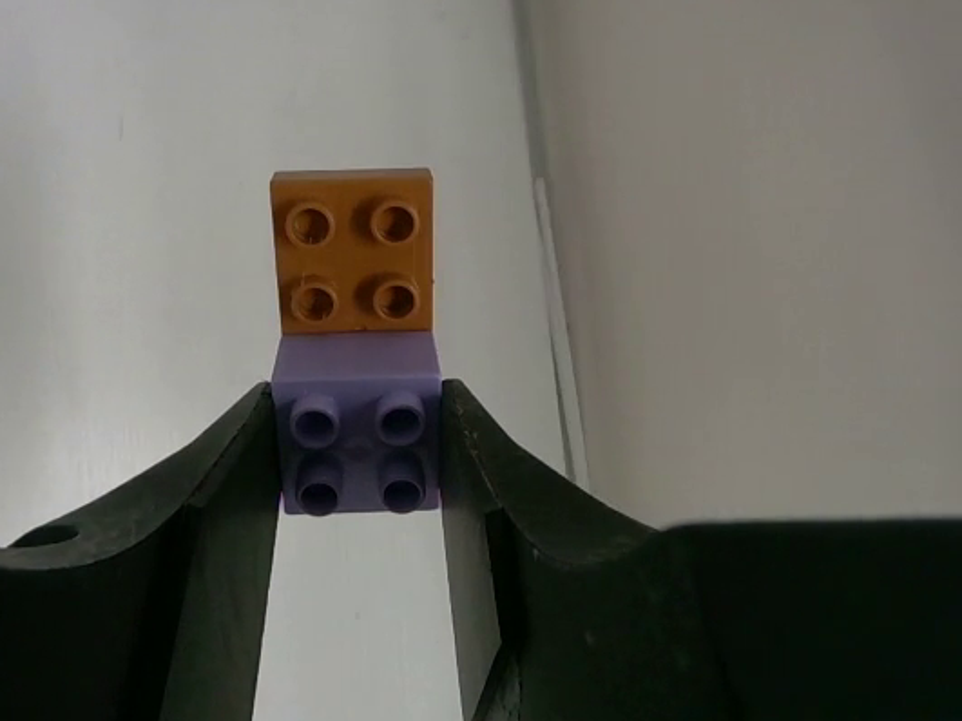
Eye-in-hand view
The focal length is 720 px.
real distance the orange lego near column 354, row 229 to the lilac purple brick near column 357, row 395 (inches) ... 1.3
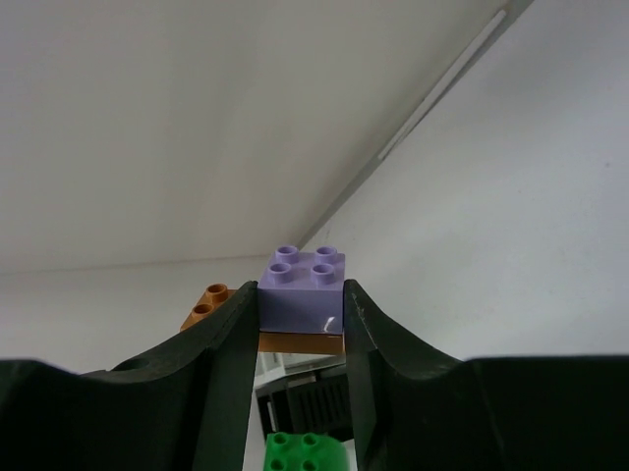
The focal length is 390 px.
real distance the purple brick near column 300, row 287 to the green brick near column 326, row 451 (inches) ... 4.5
